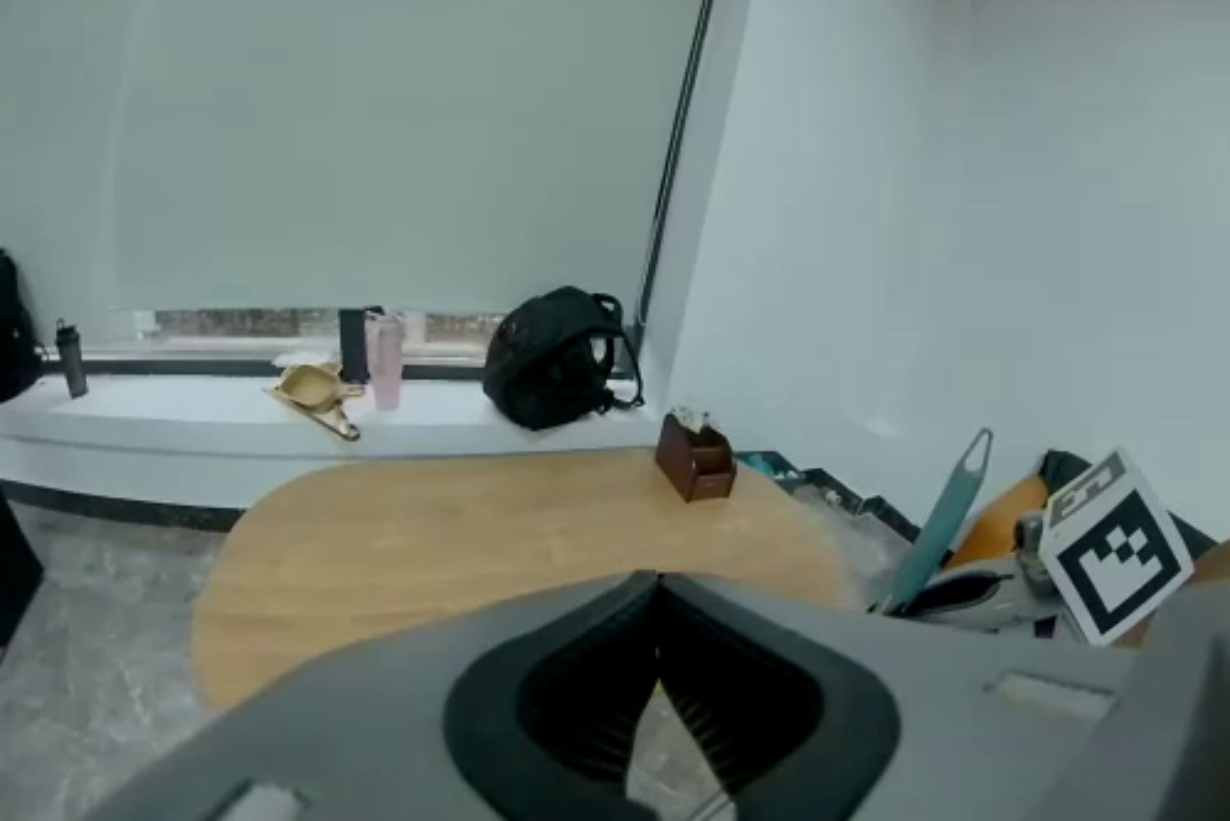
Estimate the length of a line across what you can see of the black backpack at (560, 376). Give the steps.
Actual span: about 33.5 cm
Endpoints: (542, 298), (571, 420)
Span in the image = sqrt((571 - 542)^2 + (420 - 298)^2) = 125 px
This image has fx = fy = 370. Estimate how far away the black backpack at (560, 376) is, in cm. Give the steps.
Depth = focal length * actual span / span in the image = 370 * 33.5 / 125 = 99.2 cm
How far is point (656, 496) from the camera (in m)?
0.69
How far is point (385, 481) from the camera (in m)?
0.55
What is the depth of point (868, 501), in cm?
152.0
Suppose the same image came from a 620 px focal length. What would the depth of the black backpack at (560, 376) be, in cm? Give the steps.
Depth = focal length * actual span / span in the image = 620 * 33.5 / 125 = 166.2 cm
